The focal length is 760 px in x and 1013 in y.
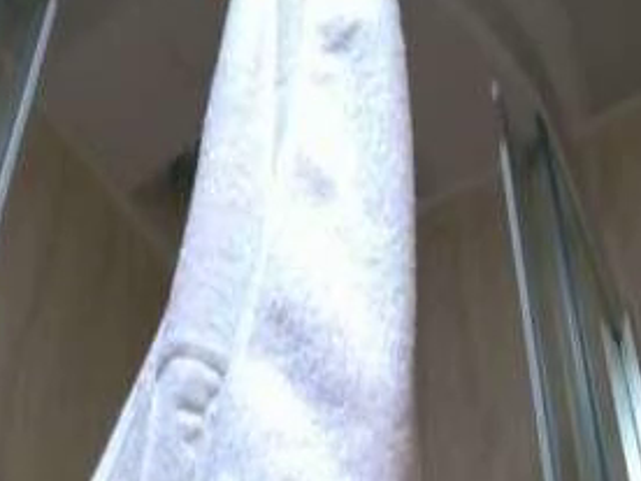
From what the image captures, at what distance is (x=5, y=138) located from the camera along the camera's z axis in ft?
2.348

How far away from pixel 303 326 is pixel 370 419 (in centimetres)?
5.2

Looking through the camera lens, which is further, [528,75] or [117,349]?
[117,349]

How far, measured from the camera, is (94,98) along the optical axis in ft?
4.566

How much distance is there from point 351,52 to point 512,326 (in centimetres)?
92.6

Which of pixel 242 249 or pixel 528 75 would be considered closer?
pixel 242 249

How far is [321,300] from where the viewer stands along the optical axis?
0.407 m

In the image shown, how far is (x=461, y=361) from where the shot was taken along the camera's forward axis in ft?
4.495

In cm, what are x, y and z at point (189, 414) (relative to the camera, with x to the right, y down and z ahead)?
(-7.1, 7.0, 40.1)

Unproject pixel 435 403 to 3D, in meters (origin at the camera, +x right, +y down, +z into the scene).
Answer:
(0.209, 0.222, 1.374)

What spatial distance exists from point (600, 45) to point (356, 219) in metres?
1.068

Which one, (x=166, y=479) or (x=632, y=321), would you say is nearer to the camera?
(x=166, y=479)

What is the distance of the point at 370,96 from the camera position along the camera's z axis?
0.493 meters

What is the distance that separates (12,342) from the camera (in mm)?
1198

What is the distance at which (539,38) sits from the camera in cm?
136.3

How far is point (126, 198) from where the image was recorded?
5.003ft

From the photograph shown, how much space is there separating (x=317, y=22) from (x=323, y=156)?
0.109m

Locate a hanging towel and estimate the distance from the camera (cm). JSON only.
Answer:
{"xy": [303, 261], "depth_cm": 42.2}
